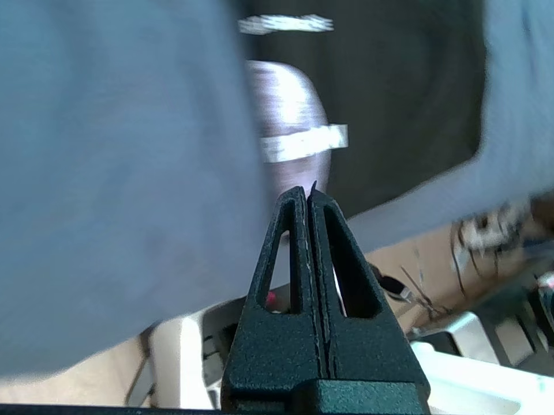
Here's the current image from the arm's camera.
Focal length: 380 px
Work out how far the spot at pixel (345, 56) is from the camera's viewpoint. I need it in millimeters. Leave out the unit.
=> 308
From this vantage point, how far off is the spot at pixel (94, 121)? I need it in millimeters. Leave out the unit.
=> 234
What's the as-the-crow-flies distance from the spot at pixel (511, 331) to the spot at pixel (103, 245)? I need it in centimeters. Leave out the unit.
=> 53.8
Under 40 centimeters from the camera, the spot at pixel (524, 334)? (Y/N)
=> N
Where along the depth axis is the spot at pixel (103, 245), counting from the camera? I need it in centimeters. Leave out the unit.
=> 24.6
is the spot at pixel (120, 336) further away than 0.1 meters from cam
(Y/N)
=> Y
